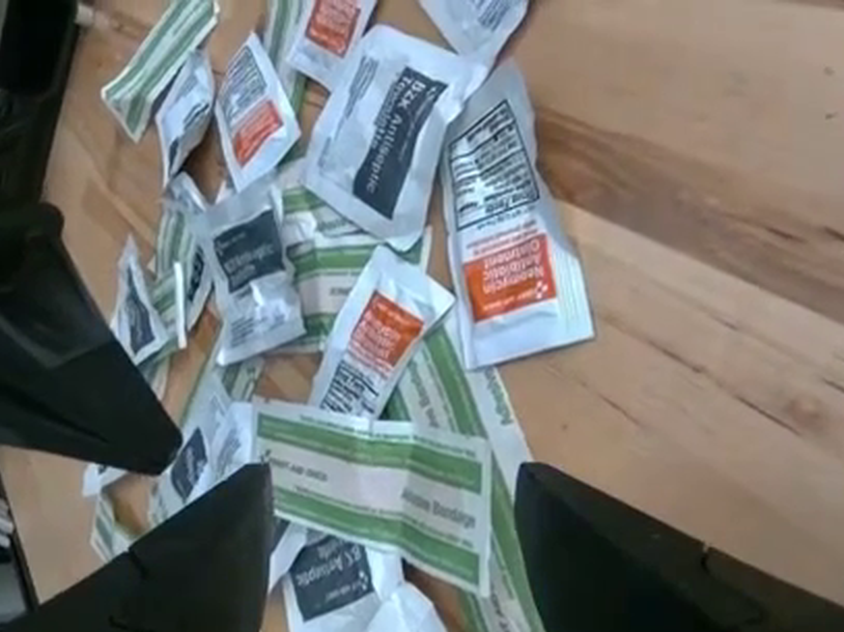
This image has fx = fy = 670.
Q: If x-coordinates increased from the right edge toward the left edge, would the green strip at pixel [448, 469] have a lower x-coordinate than the stray green-and-white strip at pixel [142, 94]?
A: yes
Q: Which arrow key, left or right, moves a cursor on this image from the stray green-and-white strip at pixel [142, 94] toward the orange-print packet at pixel [395, 307]?
A: right
Q: Plotting raw top-origin pixel (x, y) centers on a standard y-up chart, which point sits nearer the chart's top, the stray green-and-white strip at pixel [142, 94] or the orange-print packet at pixel [395, 307]?
A: the orange-print packet
Q: Moving at the same steady speed straight from the camera, which could the gripper reach last, the stray green-and-white strip at pixel [142, 94] or the green strip at pixel [448, 469]?
A: the stray green-and-white strip
